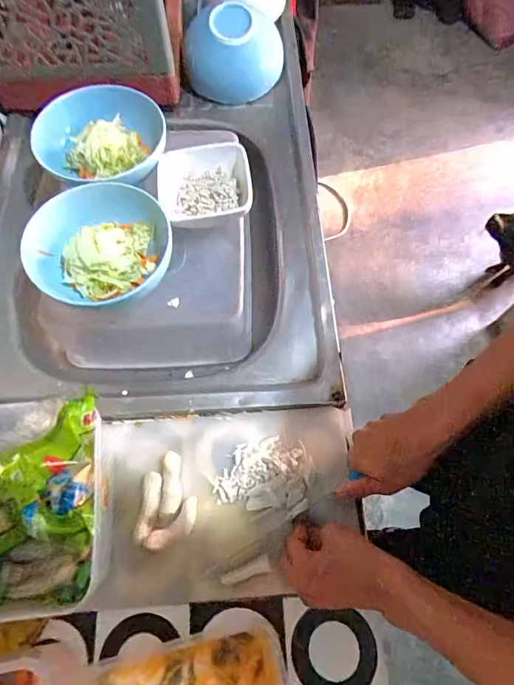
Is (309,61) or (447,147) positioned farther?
(447,147)

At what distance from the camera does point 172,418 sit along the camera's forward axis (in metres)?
0.514

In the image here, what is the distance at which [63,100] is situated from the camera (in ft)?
1.721

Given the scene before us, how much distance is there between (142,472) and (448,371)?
3.767 ft

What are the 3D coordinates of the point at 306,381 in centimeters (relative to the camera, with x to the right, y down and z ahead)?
(6.2, 5.0, 52.6)

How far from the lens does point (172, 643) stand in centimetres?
41.7

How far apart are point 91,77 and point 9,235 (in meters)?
0.259

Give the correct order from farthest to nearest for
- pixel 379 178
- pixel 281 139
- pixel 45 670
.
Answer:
pixel 379 178, pixel 281 139, pixel 45 670

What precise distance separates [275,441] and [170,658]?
9.38 inches

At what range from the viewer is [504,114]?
5.984ft

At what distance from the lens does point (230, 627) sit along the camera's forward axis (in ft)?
1.427

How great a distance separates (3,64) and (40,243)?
30.6 cm

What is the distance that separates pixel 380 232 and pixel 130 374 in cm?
124.1

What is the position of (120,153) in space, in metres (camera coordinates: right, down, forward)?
(-0.177, -0.246, 0.543)

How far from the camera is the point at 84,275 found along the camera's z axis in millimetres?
499

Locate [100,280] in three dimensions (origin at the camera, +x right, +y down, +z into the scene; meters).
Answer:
(-0.188, -0.075, 0.502)

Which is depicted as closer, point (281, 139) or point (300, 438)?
point (300, 438)

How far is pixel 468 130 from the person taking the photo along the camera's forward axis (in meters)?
1.788

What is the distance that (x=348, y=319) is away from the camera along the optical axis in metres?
1.431

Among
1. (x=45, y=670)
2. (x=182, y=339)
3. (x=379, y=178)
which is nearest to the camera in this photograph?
(x=45, y=670)

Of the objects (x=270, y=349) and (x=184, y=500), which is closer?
(x=184, y=500)

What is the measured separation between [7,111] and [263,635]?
31.49 inches

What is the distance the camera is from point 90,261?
48.2 centimetres
